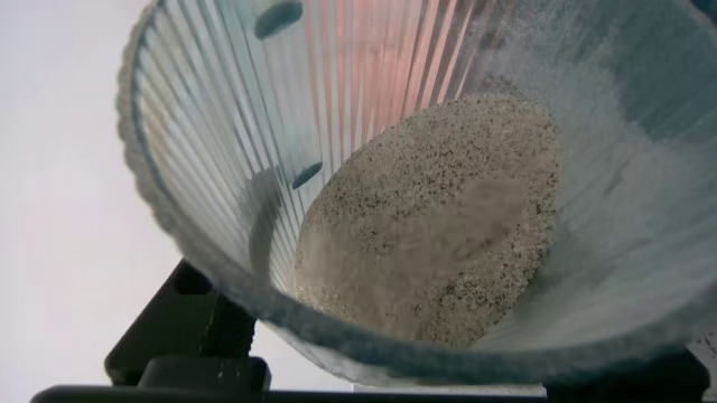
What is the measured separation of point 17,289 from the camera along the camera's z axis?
324 mm

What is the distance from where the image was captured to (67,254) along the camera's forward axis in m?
0.328

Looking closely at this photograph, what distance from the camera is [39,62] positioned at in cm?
30.3

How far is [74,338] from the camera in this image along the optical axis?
0.329m

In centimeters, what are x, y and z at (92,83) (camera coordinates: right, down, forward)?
(-22.3, -10.1, 30.8)

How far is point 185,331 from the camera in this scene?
0.238 ft

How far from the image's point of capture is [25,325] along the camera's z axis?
32.5 centimetres

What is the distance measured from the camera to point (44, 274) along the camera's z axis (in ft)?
1.070

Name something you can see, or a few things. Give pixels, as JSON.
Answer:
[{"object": "clear ribbed glass cup", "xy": [370, 146]}]

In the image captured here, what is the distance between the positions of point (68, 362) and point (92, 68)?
0.865 ft

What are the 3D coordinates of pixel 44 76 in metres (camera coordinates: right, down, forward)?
(-0.262, -0.105, 0.305)

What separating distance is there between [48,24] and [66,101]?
62 mm

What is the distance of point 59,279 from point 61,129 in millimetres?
136

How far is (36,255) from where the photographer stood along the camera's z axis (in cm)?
32.4

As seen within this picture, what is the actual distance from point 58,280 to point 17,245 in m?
0.046
